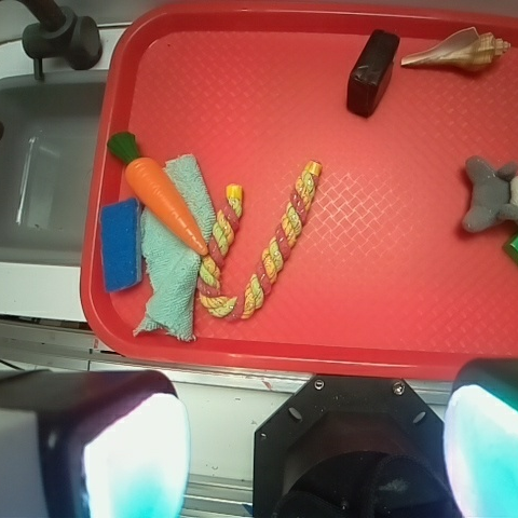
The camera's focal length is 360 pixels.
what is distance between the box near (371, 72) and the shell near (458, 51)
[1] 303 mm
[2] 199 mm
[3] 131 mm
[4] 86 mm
4

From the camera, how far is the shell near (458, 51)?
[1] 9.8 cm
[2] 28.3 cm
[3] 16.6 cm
2

